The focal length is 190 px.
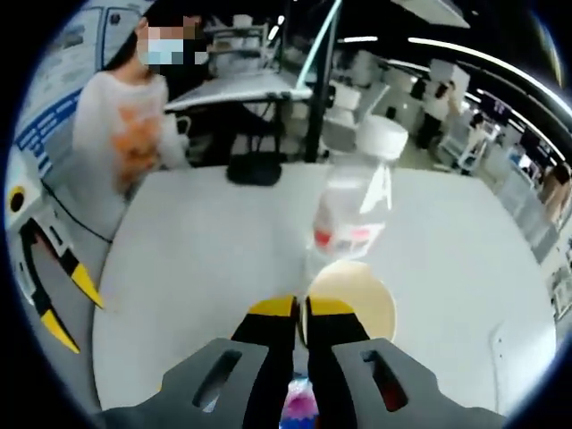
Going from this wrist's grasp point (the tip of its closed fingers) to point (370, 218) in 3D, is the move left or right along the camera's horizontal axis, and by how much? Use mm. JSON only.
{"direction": "right", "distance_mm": 41}

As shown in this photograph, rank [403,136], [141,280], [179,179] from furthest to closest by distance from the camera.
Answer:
[179,179], [141,280], [403,136]

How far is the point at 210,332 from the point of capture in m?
0.147

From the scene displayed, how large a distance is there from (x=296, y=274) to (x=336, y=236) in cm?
9.4

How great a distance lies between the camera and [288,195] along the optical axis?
0.304 metres

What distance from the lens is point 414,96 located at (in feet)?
7.946

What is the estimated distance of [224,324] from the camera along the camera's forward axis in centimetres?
15.6

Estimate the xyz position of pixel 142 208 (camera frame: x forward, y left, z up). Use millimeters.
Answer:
(249, 260, 2)

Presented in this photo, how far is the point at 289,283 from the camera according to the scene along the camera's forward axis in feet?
0.653

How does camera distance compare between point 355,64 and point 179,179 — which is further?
point 355,64

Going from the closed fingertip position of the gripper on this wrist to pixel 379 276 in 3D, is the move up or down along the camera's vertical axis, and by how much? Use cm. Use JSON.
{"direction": "down", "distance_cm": 2.9}

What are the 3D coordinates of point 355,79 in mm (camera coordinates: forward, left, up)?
(2923, -1189, 2551)

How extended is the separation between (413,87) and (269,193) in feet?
12.183

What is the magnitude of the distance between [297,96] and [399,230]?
0.271 meters

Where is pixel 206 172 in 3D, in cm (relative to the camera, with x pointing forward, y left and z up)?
(33.2, 17.0, 7.3)

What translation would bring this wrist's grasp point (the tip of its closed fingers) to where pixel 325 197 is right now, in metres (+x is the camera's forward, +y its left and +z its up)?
(0.013, -0.012, 0.065)

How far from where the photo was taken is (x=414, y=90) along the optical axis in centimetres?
238.3

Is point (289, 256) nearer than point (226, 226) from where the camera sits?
Yes

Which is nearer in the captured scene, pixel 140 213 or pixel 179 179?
pixel 140 213

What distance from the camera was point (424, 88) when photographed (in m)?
2.203

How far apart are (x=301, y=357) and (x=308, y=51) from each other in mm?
408

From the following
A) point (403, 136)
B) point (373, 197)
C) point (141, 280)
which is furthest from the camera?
point (141, 280)

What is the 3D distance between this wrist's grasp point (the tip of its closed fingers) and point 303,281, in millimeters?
78

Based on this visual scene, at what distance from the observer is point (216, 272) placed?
19.8cm

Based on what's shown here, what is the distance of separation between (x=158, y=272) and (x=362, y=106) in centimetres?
149.9

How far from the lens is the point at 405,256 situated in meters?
0.235

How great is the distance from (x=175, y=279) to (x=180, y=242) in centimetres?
5.4
